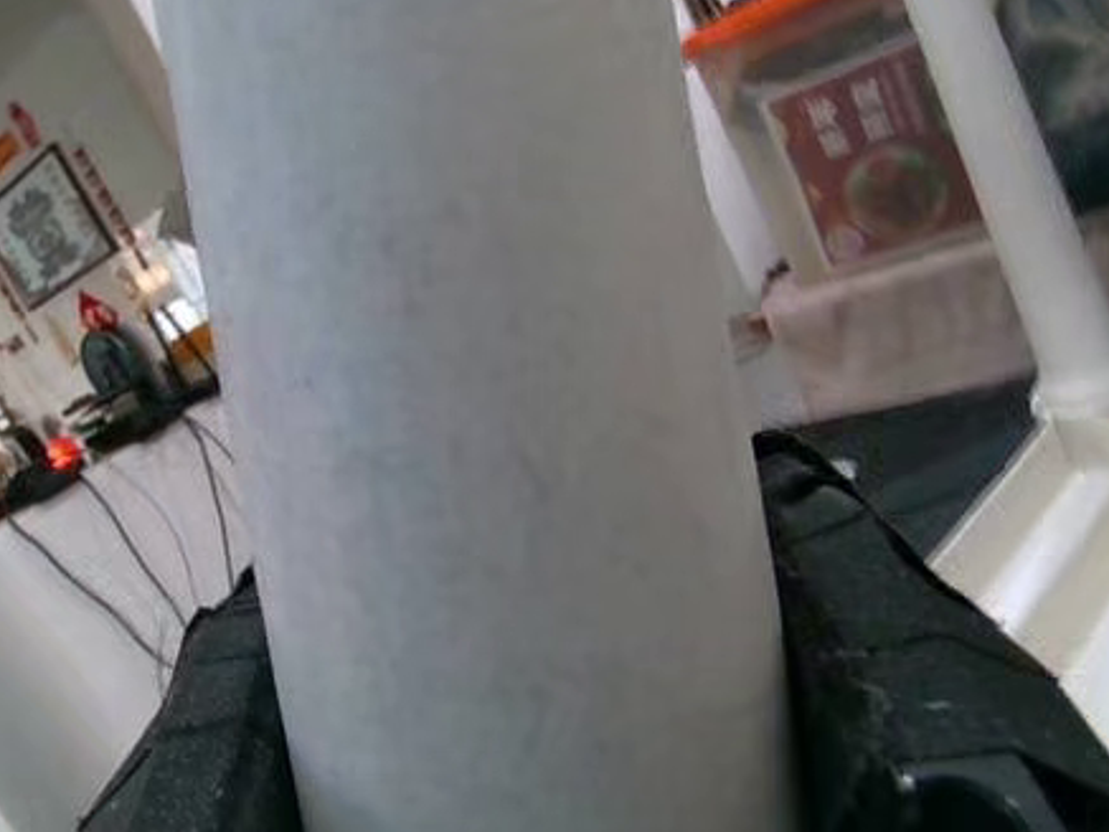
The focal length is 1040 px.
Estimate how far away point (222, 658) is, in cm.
7.4
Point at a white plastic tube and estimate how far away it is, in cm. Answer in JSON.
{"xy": [417, 26], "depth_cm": 5.6}
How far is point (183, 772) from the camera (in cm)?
6.4
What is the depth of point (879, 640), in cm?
6.3
